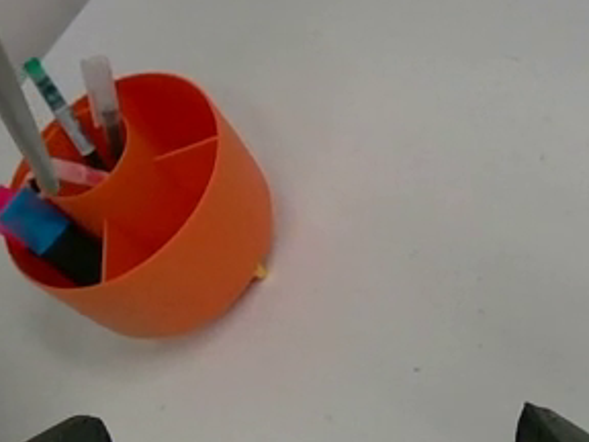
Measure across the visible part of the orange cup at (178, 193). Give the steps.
Actual size ≈ 13.5 cm
Endpoints: (93, 319), (227, 123)
Size in the image = √((227 - 93)² + (319 - 123)²) = 237 px
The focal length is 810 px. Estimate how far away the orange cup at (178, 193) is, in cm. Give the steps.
Depth = focal length × actual size / size in the image = 810 × 13.5 / 237 = 46.1 cm
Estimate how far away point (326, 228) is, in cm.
51.1
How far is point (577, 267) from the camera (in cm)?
44.1
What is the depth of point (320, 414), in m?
0.460
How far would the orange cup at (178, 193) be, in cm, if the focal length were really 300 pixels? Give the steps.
Depth = focal length × actual size / size in the image = 300 × 13.5 / 237 = 17.1 cm
